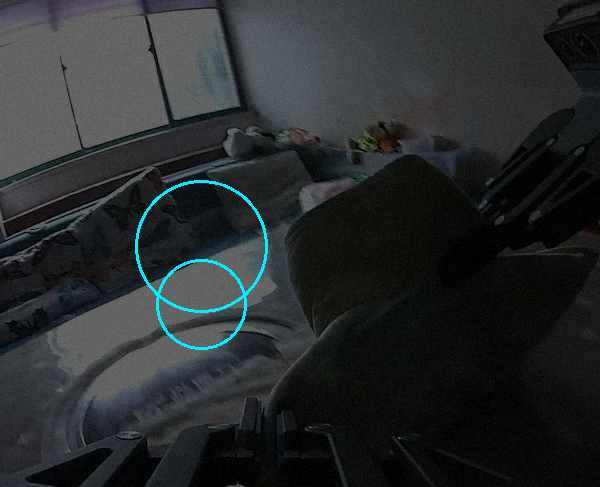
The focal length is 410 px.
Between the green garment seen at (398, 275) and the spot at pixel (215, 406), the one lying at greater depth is the spot at pixel (215, 406).
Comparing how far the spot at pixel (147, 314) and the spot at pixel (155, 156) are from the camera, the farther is the spot at pixel (155, 156).
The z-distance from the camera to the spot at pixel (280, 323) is 45.2 centimetres.
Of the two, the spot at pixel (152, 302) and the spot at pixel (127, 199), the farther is the spot at pixel (127, 199).
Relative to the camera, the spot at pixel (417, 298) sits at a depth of 19.1 centimetres.
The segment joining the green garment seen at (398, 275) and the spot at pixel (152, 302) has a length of 49.3 centimetres.
